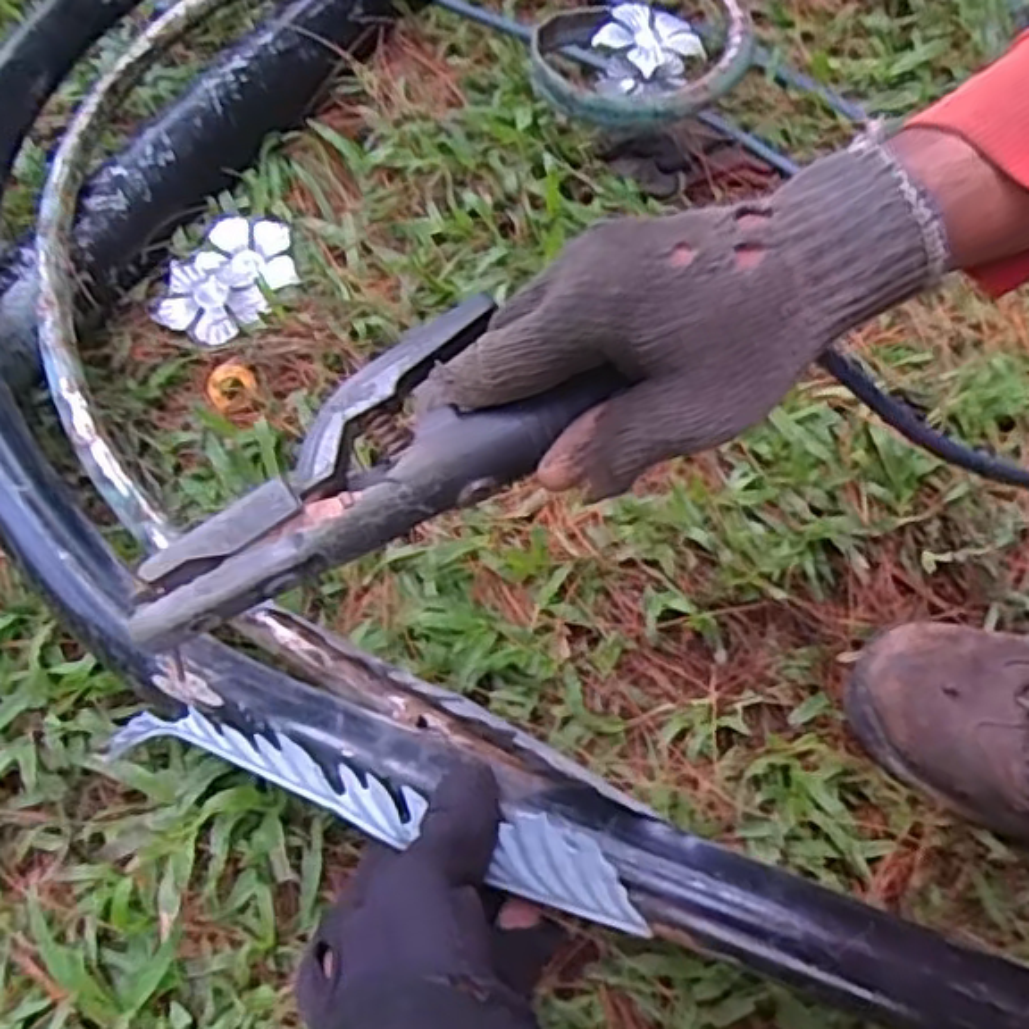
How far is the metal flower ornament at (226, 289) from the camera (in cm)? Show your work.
Edge pixels: (172, 331), (288, 225)
Real size ≈ 11.6 cm
Size in pixels = √((288 - 172)² + (331 - 225)²) = 157 px
Focal length ≈ 990 px
Depth = focal length · real size / size in pixels = 990 · 11.6 / 157 = 73.1 cm
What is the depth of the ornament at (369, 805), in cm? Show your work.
Edge pixels: (117, 734), (642, 915)
Real size ≈ 24.7 cm
Size in pixels = √((642 - 117)² + (915 - 734)²) = 555 px
Depth = focal length · real size / size in pixels = 990 · 24.7 / 555 = 44.1 cm
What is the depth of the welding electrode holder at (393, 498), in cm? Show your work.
Edge pixels: (133, 639), (624, 383)
Real size ≈ 22.2 cm
Size in pixels = √((624 - 133)² + (639 - 383)²) = 554 px
Depth = focal length · real size / size in pixels = 990 · 22.2 / 554 = 39.7 cm
